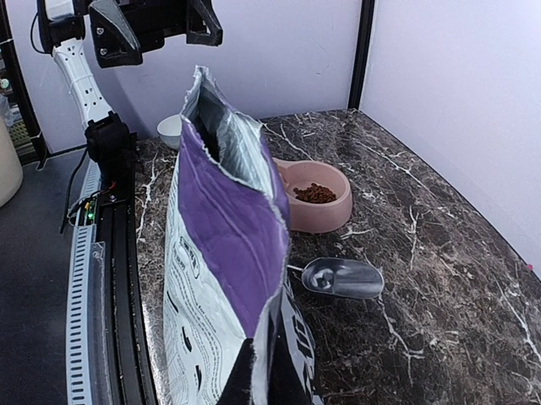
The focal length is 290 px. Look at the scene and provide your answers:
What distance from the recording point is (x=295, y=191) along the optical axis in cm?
56.2

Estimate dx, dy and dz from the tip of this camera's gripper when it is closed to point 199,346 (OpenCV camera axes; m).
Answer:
(-0.036, 0.029, 0.054)

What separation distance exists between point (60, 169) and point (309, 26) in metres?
0.804

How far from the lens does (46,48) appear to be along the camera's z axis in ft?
1.330

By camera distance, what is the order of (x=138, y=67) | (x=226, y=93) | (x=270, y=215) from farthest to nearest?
(x=226, y=93)
(x=138, y=67)
(x=270, y=215)

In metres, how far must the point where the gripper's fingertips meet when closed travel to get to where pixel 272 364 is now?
0.025

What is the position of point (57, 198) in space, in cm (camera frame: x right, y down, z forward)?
(-46.7, -1.1, 54.8)

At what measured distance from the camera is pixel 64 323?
0.340 metres

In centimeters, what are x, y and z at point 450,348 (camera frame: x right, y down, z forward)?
(27.4, 21.3, 32.5)

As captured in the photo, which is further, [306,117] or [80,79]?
[306,117]

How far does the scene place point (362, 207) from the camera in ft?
1.796

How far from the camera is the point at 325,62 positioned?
2.721ft

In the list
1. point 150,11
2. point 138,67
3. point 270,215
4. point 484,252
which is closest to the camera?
point 270,215

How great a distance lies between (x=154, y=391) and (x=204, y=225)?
301mm

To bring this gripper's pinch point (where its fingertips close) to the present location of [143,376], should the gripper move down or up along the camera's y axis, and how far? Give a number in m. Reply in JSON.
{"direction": "down", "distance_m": 0.171}

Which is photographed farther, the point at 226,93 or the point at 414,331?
the point at 226,93

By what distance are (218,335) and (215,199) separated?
65 mm

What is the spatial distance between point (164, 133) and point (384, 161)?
0.534 metres

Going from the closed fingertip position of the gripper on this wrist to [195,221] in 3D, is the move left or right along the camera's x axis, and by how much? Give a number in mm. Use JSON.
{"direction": "left", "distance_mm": 31}

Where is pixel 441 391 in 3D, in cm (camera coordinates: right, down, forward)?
(24.0, 25.2, 28.0)

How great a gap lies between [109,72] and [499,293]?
994 mm

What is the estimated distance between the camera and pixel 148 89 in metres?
0.701

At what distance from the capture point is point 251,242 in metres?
0.100

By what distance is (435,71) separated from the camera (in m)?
0.592

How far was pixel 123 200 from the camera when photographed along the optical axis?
1.775 ft

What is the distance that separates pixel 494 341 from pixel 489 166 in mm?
388

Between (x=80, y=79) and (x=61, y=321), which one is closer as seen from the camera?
(x=61, y=321)
